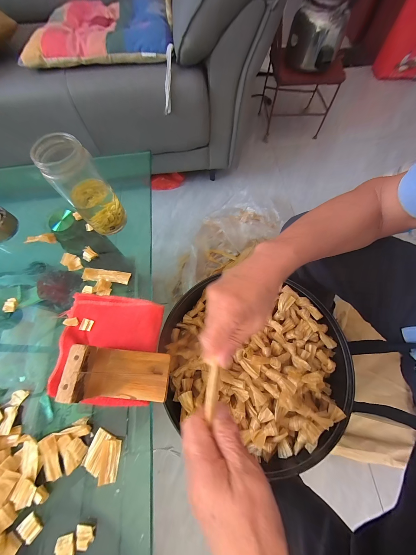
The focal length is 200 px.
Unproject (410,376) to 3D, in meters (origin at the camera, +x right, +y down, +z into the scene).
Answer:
(0.370, 0.181, 0.370)

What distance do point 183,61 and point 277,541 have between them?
33.57 inches

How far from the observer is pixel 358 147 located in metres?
1.251

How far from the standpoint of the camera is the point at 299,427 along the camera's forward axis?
0.316 m

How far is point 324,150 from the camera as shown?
47.26 inches

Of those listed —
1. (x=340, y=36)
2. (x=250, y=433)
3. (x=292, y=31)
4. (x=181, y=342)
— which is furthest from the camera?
(x=340, y=36)

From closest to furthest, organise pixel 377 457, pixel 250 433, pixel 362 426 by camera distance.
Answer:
1. pixel 250 433
2. pixel 377 457
3. pixel 362 426

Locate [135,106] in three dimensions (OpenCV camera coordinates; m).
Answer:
(-0.223, -0.524, 0.621)

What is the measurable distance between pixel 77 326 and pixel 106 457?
18.0 cm

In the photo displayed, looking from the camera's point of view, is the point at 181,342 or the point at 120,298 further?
the point at 181,342

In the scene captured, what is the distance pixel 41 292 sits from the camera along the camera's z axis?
1.954 feet

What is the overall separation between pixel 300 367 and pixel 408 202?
275mm

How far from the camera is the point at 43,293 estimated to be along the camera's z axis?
599 mm

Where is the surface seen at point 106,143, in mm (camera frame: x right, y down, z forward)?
(-344, -456, 690)

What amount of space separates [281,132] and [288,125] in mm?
42

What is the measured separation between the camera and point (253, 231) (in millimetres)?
769

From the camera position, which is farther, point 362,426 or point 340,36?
point 340,36

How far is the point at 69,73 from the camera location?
0.556 m

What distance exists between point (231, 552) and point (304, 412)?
0.211m

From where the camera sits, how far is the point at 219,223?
2.514ft

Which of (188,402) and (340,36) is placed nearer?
(188,402)

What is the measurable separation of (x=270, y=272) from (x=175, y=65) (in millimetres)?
659

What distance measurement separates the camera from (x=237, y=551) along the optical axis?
141 mm
